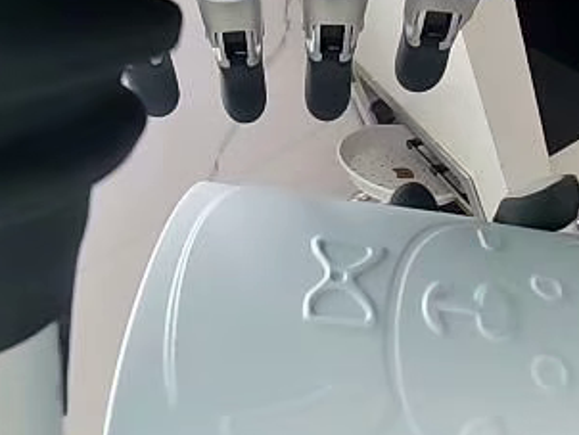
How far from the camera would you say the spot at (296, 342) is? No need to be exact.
108 mm.

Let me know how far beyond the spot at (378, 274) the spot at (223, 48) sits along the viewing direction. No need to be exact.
57 mm.

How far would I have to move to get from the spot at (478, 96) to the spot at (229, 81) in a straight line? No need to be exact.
316 mm.

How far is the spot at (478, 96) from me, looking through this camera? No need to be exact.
460 mm.

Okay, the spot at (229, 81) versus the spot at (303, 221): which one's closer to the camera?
The spot at (303, 221).

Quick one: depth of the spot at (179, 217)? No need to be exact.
125 mm.

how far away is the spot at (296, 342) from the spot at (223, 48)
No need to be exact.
94 mm.

